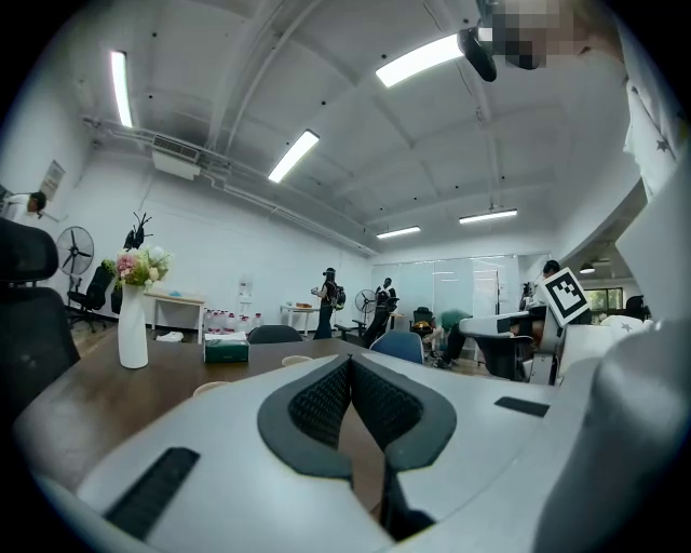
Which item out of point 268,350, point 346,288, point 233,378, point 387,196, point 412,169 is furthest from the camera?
point 346,288

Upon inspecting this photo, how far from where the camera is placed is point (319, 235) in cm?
438.8

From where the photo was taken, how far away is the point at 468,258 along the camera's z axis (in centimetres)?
373.4

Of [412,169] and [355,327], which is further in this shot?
[355,327]

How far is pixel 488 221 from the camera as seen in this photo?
348.0cm

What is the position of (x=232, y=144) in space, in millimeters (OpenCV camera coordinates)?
(-2069, -2384, 2136)

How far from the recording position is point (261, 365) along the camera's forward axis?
51.0 cm

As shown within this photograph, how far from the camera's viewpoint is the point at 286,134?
2.163 meters

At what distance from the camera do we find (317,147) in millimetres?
2521

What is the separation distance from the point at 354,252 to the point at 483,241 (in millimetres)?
3809

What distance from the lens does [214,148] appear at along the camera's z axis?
1840 mm

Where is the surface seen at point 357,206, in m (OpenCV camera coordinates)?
(0.338, -1.943, 4.464)

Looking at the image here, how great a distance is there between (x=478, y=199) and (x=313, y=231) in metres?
4.268

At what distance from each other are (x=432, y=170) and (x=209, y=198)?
4464mm

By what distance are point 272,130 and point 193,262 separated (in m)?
2.654

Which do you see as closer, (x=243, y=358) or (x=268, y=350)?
(x=243, y=358)

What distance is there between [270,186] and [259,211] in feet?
1.995

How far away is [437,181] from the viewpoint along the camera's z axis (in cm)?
305.2

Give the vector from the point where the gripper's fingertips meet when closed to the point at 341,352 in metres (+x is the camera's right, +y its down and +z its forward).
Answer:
(-0.030, 0.348, 0.678)

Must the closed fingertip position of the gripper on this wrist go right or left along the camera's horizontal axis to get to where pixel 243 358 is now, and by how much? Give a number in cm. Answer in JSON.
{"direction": "left", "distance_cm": 38.1}

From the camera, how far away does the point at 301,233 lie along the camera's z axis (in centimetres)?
397.6

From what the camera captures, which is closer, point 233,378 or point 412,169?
point 233,378

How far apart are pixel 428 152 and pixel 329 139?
1784 mm

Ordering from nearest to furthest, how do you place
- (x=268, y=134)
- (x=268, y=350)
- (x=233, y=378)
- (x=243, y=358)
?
(x=233, y=378)
(x=243, y=358)
(x=268, y=350)
(x=268, y=134)

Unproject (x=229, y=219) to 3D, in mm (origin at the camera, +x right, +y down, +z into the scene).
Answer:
(-2326, -1094, 2762)

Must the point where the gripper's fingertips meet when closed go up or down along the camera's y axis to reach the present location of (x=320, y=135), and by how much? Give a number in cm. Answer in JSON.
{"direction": "up", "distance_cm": 242.2}

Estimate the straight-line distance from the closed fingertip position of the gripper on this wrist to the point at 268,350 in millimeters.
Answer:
728
